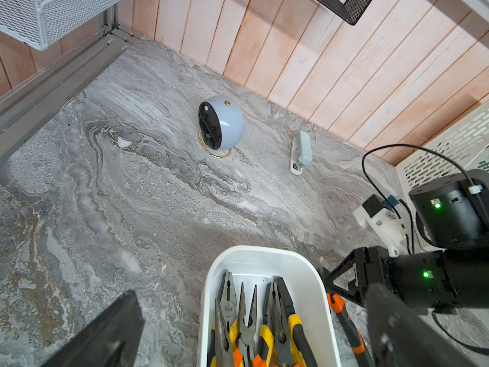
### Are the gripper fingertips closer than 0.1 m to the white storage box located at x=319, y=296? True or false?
False

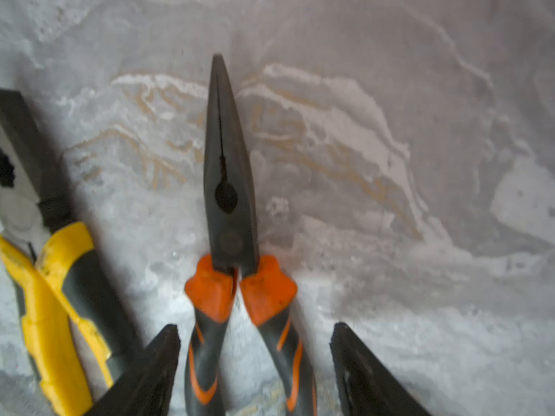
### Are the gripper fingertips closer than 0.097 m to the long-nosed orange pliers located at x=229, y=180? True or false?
True

